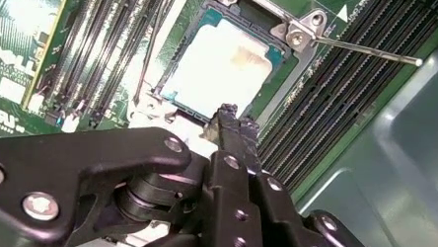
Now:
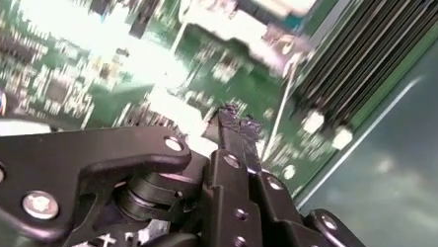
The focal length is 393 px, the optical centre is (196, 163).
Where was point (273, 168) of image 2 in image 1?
hidden
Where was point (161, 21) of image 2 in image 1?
[112, 120]
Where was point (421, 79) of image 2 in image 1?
[346, 169]
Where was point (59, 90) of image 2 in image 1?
hidden
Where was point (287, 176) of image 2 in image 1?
hidden
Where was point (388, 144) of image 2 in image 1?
hidden
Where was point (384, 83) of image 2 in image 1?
[314, 169]
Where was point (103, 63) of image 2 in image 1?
hidden
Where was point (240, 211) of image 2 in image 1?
on the gripper
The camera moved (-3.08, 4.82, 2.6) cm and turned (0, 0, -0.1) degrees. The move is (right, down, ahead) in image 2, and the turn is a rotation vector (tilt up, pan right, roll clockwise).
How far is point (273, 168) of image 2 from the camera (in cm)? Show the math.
In image 1: hidden, so can't triangulate
Estimated depth ≈ 24.8 cm
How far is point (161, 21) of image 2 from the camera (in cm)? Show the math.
In image 1: (112, 120)
Lens distortion: small
With the camera's turn undone = (112, 120) rotated by (0, 0, 0.1) degrees = (112, 120)
Disparity in y = 120 - 21 = 99 px
Pixels from centre = 120 - 163 = -43 px
Depth = (focal length * move down - pixels from centre * move ahead) / disparity = (393 * 4.82 - (-43) * 2.6) / 99 = (1894.26 - (-111.8)) / 99 = 2006.06 / 99 = 20.3 cm
